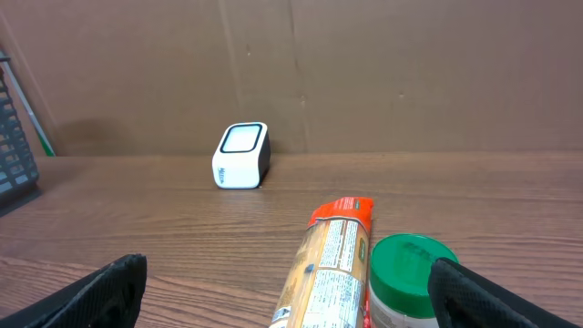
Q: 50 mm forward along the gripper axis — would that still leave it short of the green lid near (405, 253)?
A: yes
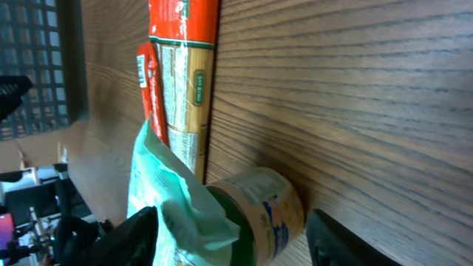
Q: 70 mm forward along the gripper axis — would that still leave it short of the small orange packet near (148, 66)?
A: yes
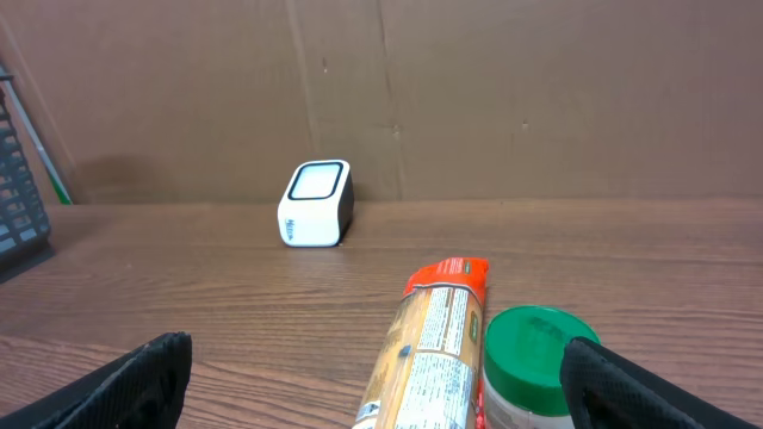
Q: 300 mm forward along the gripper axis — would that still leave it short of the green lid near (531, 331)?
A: no
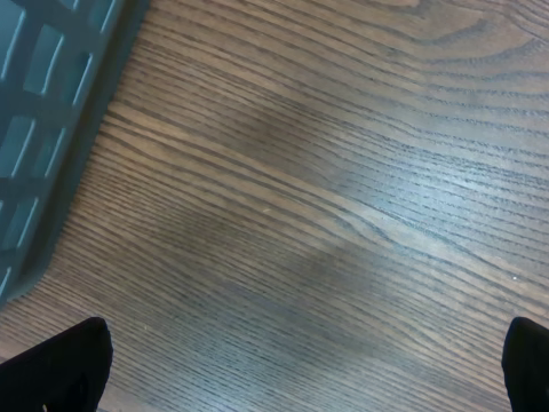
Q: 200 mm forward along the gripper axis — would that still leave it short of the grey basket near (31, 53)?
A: no
